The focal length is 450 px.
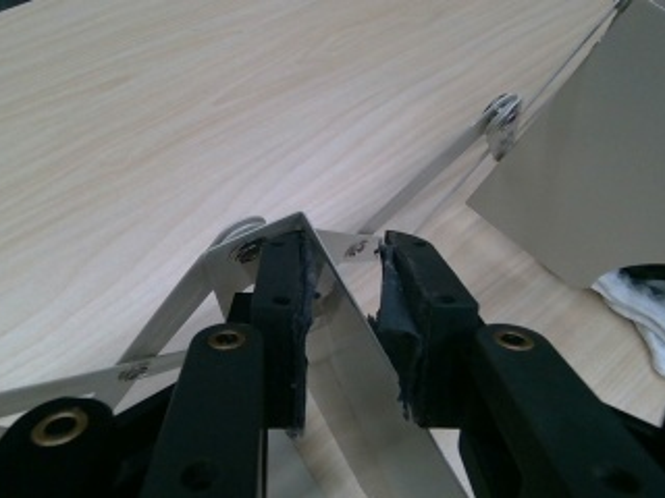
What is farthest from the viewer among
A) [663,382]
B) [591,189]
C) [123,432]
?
[663,382]

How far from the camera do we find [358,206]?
0.921 feet

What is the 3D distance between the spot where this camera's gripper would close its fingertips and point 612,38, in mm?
136

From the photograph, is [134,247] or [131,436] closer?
[131,436]

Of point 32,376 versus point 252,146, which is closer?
point 32,376

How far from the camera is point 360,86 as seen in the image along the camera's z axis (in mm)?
326

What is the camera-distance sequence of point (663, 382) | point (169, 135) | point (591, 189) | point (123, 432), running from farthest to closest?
point (169, 135) > point (663, 382) > point (591, 189) > point (123, 432)

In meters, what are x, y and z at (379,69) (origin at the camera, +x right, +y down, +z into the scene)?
(0.034, -0.132, 0.334)

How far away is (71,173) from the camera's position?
27.3 cm

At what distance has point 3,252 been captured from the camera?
24.7 centimetres

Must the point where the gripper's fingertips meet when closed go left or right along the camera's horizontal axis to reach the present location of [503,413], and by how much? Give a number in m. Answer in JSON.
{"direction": "right", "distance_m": 0.020}

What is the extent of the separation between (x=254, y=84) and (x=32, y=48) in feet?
0.545

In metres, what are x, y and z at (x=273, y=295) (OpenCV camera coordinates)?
(-0.011, 0.009, 0.082)

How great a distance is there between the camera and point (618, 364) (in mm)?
253

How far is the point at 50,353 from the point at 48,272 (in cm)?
4.7

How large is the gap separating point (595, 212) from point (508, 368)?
0.190 metres

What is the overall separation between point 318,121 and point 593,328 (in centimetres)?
21.0

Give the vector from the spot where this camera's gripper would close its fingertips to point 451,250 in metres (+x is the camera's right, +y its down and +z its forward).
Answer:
(0.068, -0.007, 0.160)

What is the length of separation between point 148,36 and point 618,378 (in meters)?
0.380

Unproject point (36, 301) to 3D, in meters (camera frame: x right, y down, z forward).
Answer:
(-0.162, 0.029, 0.237)

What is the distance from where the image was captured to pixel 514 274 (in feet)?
0.888

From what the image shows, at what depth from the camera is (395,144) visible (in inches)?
12.01

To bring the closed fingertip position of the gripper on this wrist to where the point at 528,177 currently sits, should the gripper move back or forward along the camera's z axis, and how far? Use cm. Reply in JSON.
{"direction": "forward", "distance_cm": 12.2}

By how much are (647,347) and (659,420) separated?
39mm

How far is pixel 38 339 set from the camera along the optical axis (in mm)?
228

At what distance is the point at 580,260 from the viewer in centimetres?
25.2
